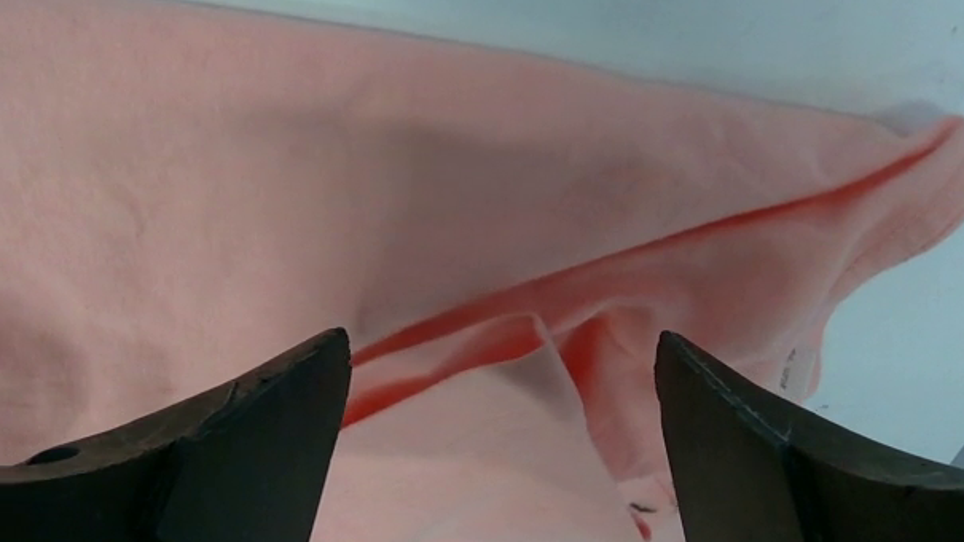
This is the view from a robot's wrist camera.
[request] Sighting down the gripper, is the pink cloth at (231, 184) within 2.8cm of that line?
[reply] no
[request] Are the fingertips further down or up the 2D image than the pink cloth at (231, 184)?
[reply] down
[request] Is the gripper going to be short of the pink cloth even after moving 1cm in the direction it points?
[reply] yes
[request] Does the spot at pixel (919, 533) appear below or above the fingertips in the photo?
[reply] below
